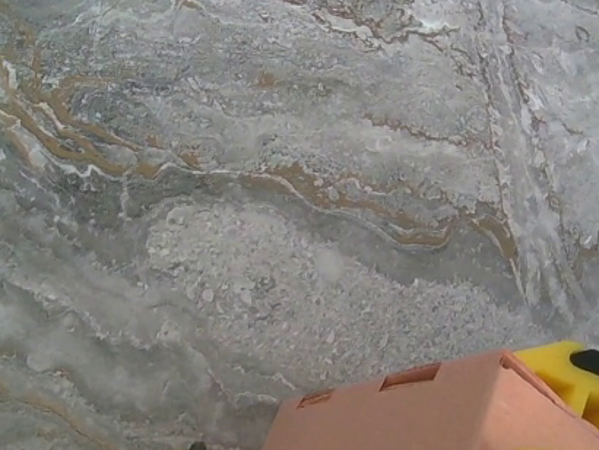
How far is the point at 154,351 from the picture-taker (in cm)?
17.1

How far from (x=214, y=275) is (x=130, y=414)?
4.9cm

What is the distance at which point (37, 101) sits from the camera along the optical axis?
181 mm

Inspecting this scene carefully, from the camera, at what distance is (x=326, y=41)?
9.69 inches

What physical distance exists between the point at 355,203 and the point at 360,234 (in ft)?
0.04

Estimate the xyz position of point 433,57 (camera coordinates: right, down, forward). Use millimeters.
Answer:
(64, -80, 276)

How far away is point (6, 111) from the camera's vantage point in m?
0.18

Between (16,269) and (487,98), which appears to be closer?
(16,269)

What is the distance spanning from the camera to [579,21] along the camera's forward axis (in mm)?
357

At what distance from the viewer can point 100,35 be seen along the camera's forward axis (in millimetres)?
198

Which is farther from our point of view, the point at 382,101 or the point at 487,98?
the point at 487,98

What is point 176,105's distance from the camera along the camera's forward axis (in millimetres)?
203

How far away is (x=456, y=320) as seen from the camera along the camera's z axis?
0.752ft

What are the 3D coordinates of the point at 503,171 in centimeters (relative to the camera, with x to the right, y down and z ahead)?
(9.9, -2.6, 27.4)

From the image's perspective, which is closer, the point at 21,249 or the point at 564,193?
the point at 21,249

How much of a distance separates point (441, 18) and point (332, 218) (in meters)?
0.14

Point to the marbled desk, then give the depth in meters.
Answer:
(310, 135), 0.226 meters

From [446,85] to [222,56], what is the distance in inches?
4.44
